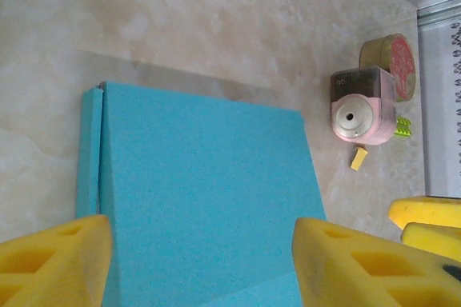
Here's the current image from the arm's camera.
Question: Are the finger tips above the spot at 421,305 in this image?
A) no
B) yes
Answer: B

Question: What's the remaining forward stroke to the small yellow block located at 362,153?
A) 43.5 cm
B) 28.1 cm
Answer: B

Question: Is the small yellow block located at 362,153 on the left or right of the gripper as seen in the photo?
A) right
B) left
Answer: A

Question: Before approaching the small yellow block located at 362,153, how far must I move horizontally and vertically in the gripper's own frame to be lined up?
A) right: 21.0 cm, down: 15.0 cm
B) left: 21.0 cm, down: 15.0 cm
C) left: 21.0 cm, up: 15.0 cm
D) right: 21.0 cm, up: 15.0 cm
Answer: A

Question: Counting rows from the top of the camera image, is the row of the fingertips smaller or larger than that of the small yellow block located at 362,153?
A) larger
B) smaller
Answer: A

